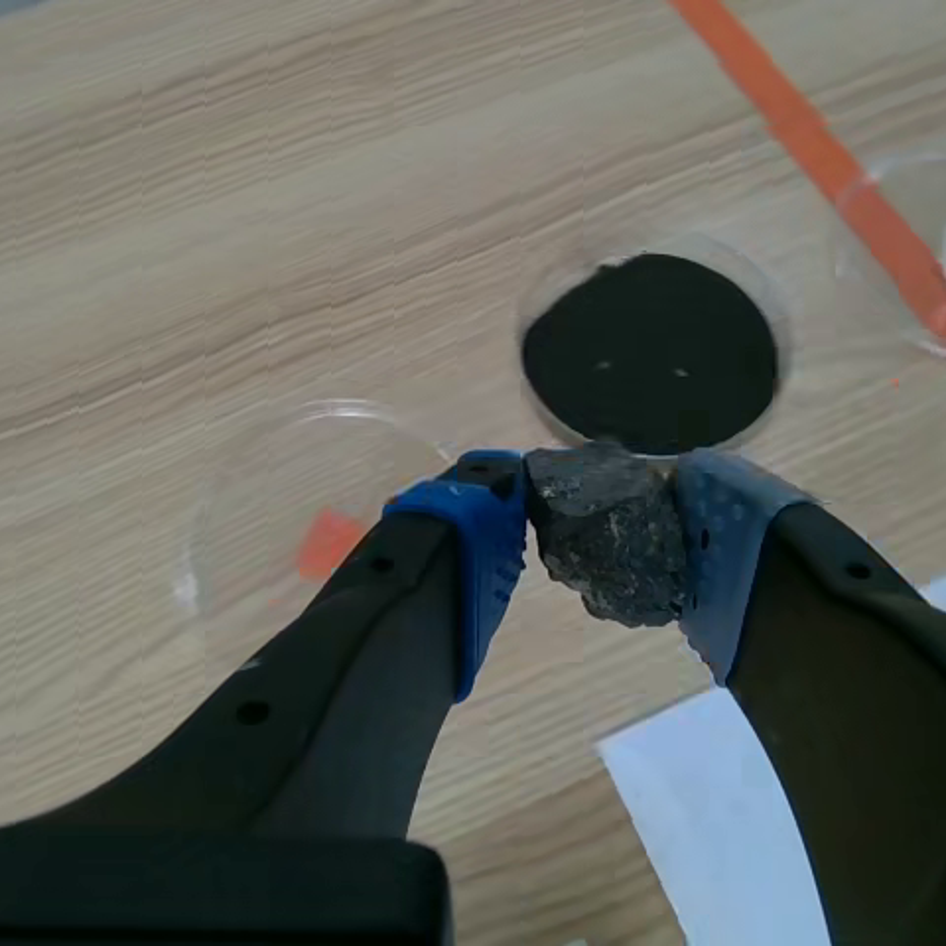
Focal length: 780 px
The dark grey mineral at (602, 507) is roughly 0.03 m across.
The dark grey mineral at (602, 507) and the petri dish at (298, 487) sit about 0.13 m from each other.
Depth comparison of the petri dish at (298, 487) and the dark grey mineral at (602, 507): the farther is the petri dish.
